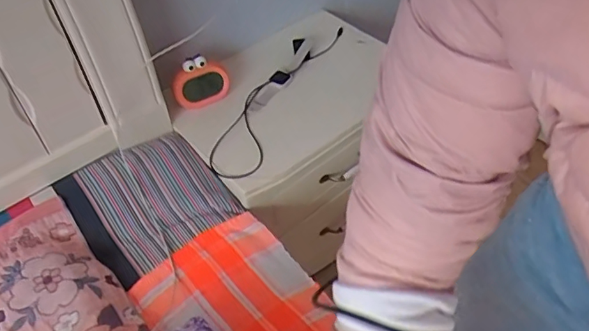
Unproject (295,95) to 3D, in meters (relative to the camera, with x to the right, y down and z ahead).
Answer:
(0.002, -0.146, 1.057)

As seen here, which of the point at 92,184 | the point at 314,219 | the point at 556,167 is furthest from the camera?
the point at 314,219

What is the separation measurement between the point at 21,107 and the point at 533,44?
71.9cm

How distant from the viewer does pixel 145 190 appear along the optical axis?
0.887 metres

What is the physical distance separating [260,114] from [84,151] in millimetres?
338

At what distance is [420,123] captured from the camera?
0.947 feet

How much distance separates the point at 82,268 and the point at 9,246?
108mm

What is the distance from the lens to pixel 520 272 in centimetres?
54.2

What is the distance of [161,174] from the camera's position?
2.969 feet

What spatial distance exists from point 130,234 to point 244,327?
0.849 ft

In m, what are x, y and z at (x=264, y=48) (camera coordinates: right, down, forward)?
(-0.067, -0.260, 1.123)

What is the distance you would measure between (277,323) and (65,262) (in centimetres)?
33.2

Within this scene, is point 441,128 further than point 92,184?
No

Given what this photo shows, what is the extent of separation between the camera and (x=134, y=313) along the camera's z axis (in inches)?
30.10

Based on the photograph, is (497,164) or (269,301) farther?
(269,301)

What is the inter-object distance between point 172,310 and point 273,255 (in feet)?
0.612

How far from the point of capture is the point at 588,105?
219 millimetres

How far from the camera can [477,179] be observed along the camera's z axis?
0.978ft

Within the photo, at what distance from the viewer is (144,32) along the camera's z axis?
1.297 m

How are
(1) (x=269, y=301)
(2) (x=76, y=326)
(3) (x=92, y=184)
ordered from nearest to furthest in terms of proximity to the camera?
(2) (x=76, y=326)
(1) (x=269, y=301)
(3) (x=92, y=184)

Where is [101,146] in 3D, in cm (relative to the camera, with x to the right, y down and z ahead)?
(-33.5, -3.3, 87.7)

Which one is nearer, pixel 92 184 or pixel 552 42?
pixel 552 42

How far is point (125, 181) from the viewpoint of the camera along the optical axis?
0.882m
